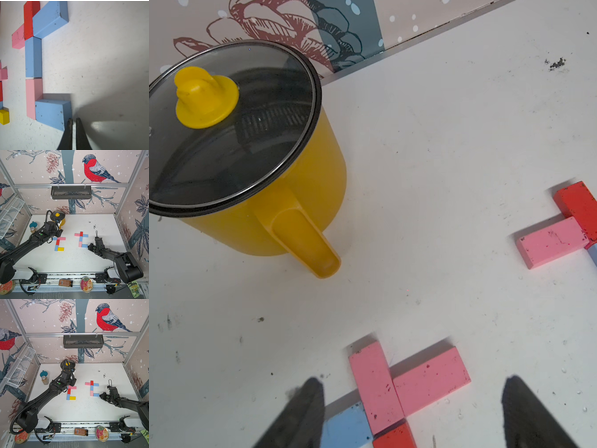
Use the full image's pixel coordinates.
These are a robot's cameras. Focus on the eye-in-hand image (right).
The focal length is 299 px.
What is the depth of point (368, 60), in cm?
46.4
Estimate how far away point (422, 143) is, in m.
0.369
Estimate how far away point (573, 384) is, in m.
0.252
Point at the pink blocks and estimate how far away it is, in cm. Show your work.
Location: (378, 389)
Opposite edges: (358, 389), (391, 378)
Size in pixels = sqrt((391 - 358)^2 + (389 - 378)^2) = 35 px
Physical size ≈ 2.9 cm
Distance = focal length * physical size / size in pixels = 299 * 2.9 / 35 = 24.8 cm
